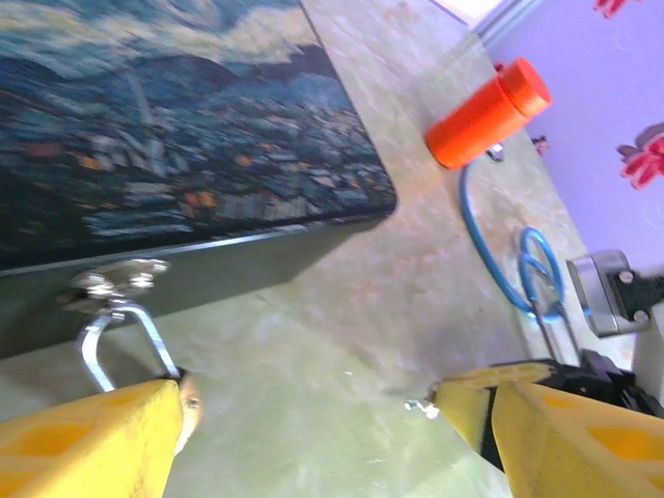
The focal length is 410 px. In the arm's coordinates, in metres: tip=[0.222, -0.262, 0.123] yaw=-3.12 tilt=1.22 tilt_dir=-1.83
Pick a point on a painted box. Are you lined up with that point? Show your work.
Painted box: at (188, 156)
Spot straight below the gripper: (173, 439)
Offset right in the picture ≈ -0.043 m (measured parallel to the ground, though from here the point appears right of the landing spot)
Offset up in the picture ≈ 0.064 m
Picture right, in the arm's axes = (cos(yaw), sin(yaw)) = (cos(-3.12), sin(-3.12)) = (-1.000, -0.022)
Picture up, in the arm's axes = (-sin(yaw), cos(yaw)) = (0.022, -1.000)
Move = offset right · picture right + offset up · picture up = -0.043 · (-1.000, -0.022) + 0.064 · (0.022, -1.000) = (0.044, -0.063) m
Goal = tip + move = (0.222, -0.262) + (0.044, -0.063) = (0.266, -0.325) m
Distance to move = √(0.044² + (-0.063)²) = 0.077 m
Lined up (within 0.02 m)? 0.077 ≥ 0.02, so no
